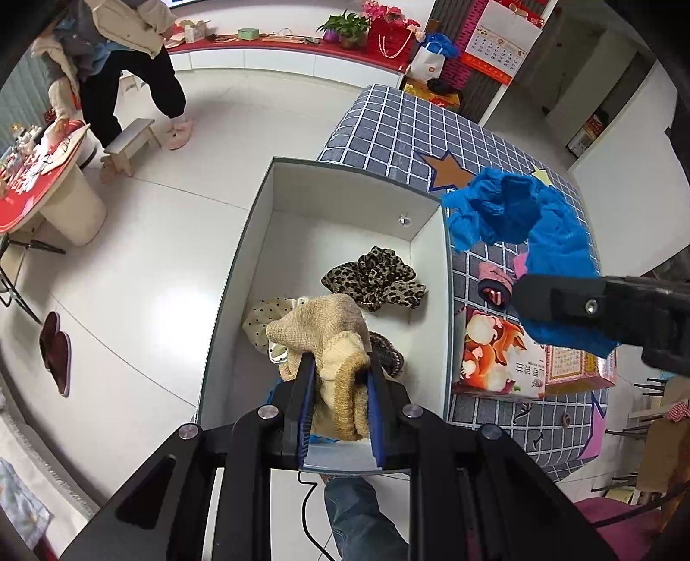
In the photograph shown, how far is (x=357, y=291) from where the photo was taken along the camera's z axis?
297 mm

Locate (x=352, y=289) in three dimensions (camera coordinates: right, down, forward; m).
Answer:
(0.016, -0.005, 0.296)

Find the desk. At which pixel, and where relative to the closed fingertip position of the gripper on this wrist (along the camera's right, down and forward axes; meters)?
(388,130), offset (0.101, -0.363, 0.320)

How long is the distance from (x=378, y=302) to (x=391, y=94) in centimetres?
56.0

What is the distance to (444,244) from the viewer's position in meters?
0.27

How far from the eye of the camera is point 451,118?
0.53 m

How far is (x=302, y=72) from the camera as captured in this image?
1.33 metres

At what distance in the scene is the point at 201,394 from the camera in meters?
0.17

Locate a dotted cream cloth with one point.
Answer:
[263,319]

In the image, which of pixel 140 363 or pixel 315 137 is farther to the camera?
pixel 315 137

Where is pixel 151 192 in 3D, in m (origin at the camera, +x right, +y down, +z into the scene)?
(-0.885, -0.482, 0.955)

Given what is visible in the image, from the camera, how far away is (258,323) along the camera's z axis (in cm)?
26.9

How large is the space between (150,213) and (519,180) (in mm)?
1268

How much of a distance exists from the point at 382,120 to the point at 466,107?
1626mm

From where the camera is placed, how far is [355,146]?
0.41m

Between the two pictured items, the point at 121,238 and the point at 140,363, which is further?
the point at 121,238

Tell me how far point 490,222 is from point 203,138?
149.4cm

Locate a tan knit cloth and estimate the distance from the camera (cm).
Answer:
(328, 341), 11.1 cm

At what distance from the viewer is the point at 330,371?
0.330 ft

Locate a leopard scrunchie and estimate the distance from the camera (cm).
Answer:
(373, 278), 29.0 cm

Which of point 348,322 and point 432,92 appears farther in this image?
point 432,92
